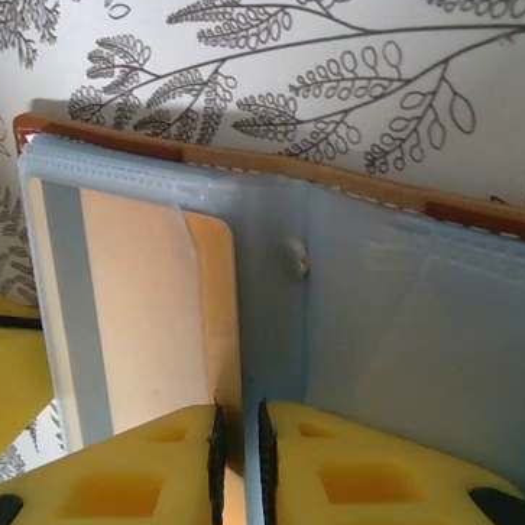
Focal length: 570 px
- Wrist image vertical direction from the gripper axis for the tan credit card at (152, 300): up
